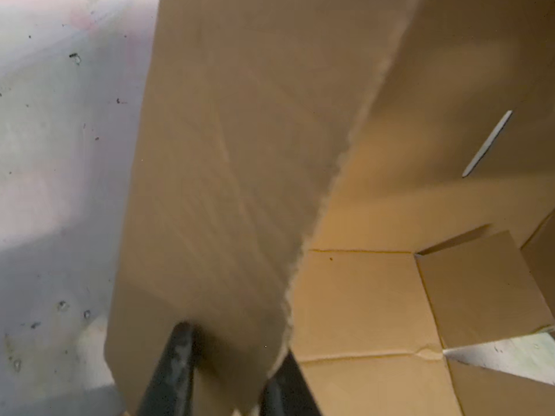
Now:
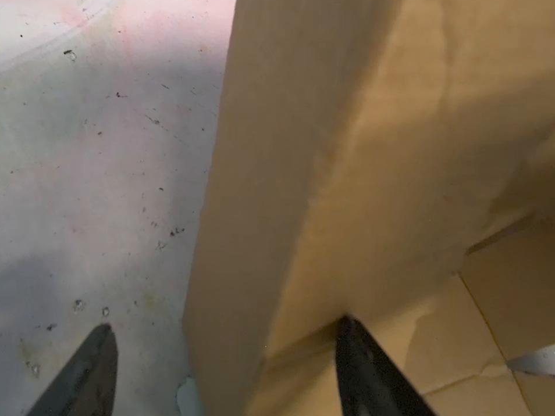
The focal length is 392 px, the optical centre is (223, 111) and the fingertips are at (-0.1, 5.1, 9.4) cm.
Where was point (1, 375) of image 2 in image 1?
out of view
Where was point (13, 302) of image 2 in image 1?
[1, 299]
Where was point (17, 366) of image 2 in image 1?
[0, 360]
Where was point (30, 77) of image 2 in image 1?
[34, 79]
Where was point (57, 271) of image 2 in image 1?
[45, 272]
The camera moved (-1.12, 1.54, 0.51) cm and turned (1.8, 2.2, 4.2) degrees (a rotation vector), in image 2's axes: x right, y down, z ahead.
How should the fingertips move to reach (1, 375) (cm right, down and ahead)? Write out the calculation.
Match in image 1: out of view, so can't triangulate
Estimated depth ≈ 13.5 cm
Right of the camera ≈ -7.6 cm
Down from the camera ≈ 8.5 cm
From the fingertips = (right, down, depth) - fingertips = (-7.6, 8.5, 13.5) - (-0.1, 5.1, 9.4) = (-7.5, 3.4, 4.1) cm
Is that point where the fingertips would close? no
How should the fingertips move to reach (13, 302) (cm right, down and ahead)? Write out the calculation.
Match in image 1: (1, 299)
Lens distortion: small
Corrected for the turn = (1, 299) rotated by (-1.8, -2.2, -4.2) degrees = (-8, 336)
Disparity in y = 336 - 302 = 34 px
Pixels from centre = 336 - 111 = 225 px
Depth = (focal length × move down - pixels from centre × move ahead) / disparity = (392 × 1.54 - 225 × 0.51) / 34 = (603.68 - 114.75) / 34 = 488.93 / 34 = 14.4 cm
Right of the camera ≈ -7.7 cm
Down from the camera ≈ 6.5 cm
From the fingertips = (right, down, depth) - fingertips = (-7.7, 6.5, 14.4) - (-0.1, 5.1, 9.4) = (-7.6, 1.4, 5.0) cm
Is that point where the fingertips would close? no
